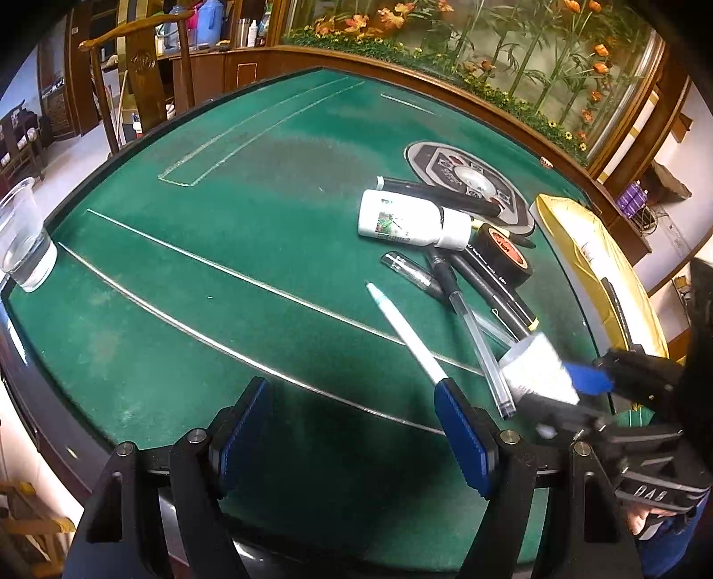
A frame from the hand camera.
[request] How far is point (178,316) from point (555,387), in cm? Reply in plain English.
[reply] Measured in 3D, the distance from point (178,316) to point (555,387) is 21.4 centimetres.
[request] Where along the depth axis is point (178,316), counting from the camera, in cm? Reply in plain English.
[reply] The distance from the camera to point (178,316) is 13.7 centimetres.
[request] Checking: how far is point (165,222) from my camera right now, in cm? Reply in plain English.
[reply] Seen from the camera, point (165,222) lies at a depth of 16.9 centimetres.
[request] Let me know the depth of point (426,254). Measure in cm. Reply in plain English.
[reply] Seen from the camera, point (426,254) lies at a depth of 19.8 centimetres.
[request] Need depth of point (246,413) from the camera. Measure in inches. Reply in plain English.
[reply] In this image, the depth of point (246,413) is roughly 3.4 inches.
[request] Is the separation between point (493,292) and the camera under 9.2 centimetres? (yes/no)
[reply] No.
